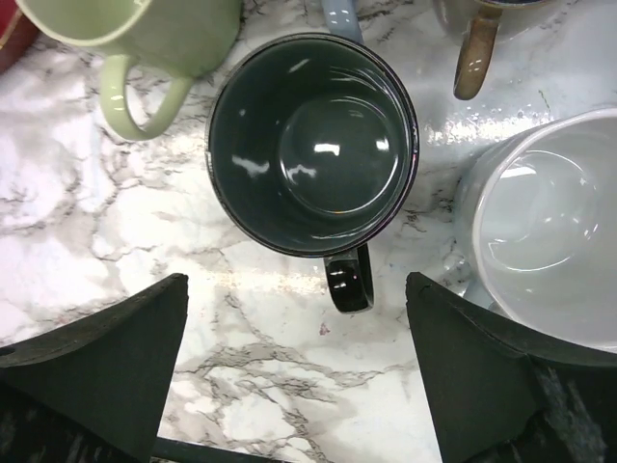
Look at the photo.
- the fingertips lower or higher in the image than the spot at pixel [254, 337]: Higher
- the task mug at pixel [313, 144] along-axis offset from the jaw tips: 11.3 centimetres
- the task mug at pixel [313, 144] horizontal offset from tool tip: Right by 0.9 centimetres
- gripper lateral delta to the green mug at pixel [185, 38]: Left by 5.8 centimetres
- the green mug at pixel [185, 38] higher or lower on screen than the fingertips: Higher
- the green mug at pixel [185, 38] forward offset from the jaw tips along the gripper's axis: 12.3 centimetres
